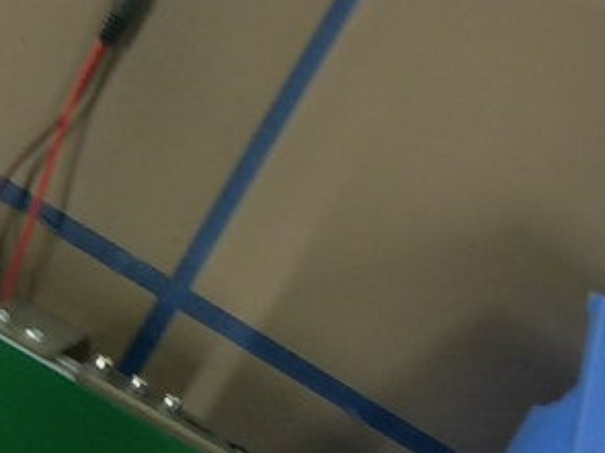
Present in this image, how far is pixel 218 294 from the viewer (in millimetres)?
422

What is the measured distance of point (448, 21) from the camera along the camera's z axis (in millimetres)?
425

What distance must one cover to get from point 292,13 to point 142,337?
0.517 ft

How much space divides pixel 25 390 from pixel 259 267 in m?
0.12

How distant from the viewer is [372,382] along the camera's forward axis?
42.4 centimetres

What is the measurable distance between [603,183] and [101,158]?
22.4cm

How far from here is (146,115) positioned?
0.42 m

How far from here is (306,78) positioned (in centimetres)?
42.3

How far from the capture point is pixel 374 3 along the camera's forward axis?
1.390 ft

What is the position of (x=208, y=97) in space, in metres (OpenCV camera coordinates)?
(-0.042, -0.057, 0.422)

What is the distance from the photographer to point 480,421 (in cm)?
42.6

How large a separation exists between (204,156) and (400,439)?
0.501ft

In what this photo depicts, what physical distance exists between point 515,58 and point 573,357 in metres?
0.14

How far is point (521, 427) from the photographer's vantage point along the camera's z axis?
0.41 metres

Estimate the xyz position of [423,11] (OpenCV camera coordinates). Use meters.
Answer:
(0.054, -0.096, 0.424)

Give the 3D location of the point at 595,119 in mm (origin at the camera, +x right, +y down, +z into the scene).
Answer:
(132, -48, 427)

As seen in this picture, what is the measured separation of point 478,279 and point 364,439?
0.09 m

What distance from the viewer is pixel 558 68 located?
426 mm
